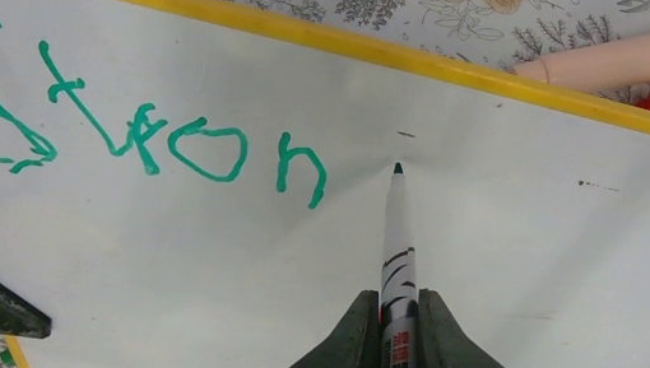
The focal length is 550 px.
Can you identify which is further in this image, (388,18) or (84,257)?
(388,18)

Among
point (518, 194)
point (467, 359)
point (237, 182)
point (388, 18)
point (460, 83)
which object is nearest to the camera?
point (467, 359)

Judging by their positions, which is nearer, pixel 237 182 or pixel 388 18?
pixel 237 182

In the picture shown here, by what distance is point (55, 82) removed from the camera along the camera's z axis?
7.79 inches

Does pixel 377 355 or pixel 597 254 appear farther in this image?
pixel 597 254

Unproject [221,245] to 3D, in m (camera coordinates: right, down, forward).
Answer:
(-0.042, 0.026, 0.235)

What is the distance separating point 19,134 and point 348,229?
0.123 m

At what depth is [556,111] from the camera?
6.67 inches

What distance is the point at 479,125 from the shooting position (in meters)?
0.178

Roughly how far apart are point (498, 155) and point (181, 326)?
0.584ft

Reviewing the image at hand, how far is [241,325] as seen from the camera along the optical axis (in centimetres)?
26.8

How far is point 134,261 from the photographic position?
0.250m

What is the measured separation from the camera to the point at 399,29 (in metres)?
0.390

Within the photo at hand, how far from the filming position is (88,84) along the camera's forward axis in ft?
0.645

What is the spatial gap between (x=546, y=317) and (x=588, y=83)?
0.689 ft

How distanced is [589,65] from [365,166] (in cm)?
25.1

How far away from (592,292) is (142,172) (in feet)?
0.605

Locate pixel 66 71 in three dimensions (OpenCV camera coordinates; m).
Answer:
(-0.082, -0.036, 0.195)

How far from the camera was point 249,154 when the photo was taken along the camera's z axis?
0.203 m

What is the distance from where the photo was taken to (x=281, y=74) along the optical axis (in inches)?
7.11

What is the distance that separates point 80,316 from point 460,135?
211 millimetres

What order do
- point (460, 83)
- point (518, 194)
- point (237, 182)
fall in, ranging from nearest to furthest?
point (460, 83) < point (518, 194) < point (237, 182)

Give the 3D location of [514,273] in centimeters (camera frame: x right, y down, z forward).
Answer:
(7.7, 3.6, 21.5)
